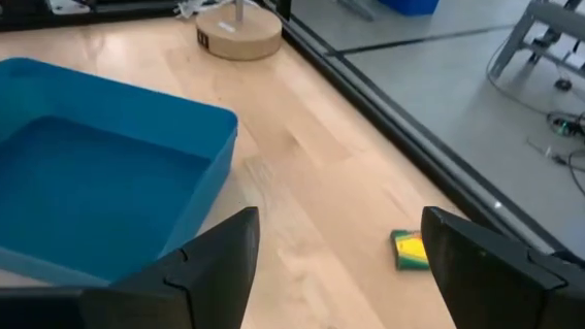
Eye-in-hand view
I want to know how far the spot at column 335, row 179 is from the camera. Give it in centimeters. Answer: ~37.6 centimeters
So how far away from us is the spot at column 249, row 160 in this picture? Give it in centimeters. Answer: ~38.3 centimeters
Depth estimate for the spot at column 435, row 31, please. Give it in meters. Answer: ~2.827 meters
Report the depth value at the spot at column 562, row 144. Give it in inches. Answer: ~74.3 inches
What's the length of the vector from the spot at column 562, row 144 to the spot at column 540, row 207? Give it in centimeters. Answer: ~64.0 centimeters
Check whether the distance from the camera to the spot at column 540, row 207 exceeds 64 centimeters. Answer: Yes
